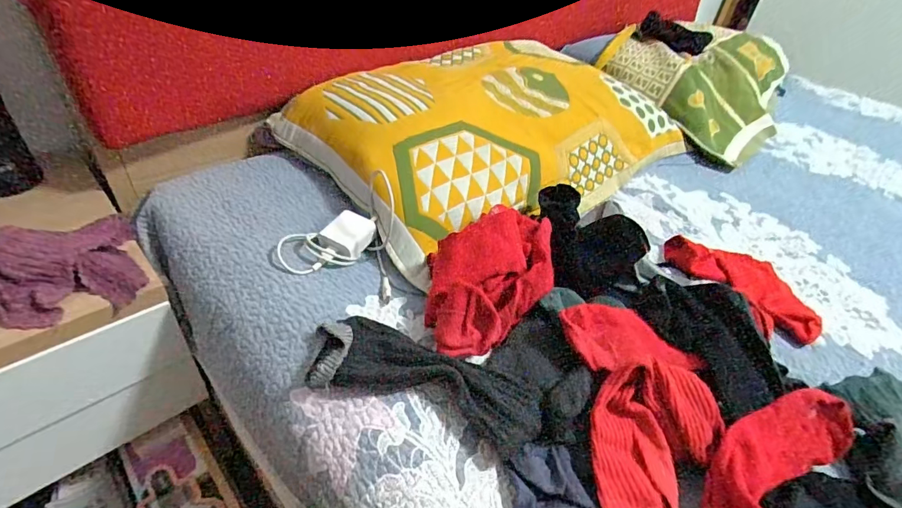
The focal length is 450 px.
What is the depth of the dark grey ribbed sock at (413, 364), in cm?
37.8
